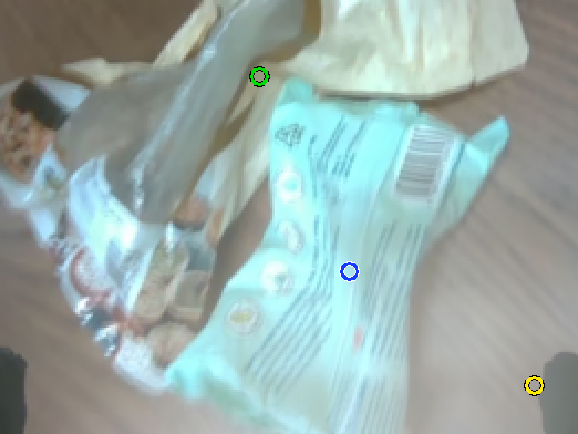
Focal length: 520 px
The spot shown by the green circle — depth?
~18.1 cm
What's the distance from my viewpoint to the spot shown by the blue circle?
~15.7 cm
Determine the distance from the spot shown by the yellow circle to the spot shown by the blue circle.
~6.9 cm
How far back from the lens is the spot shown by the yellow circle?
~16.2 cm
